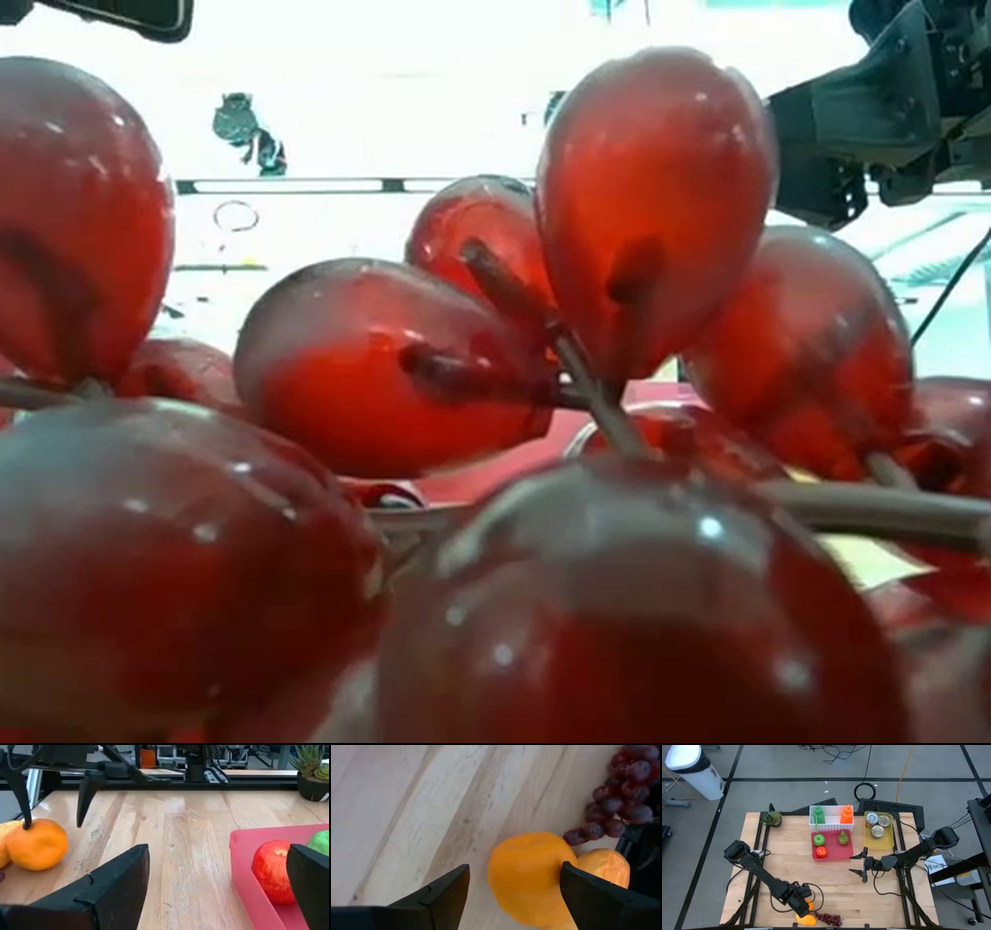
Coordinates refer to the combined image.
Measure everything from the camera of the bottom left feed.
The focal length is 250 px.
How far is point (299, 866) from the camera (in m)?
0.092
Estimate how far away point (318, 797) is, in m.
0.607
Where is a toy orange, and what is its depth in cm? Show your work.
Position in the image: (36, 845)
Edges: (28, 830), (51, 868)
Apparent size = sqrt((51 - 28)^2 + (868 - 830)^2) = 44 px
True size: about 6.3 cm
Depth = focal length * true size / apparent size = 250 * 6.3 / 44 = 35.8 cm
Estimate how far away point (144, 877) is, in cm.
9.6
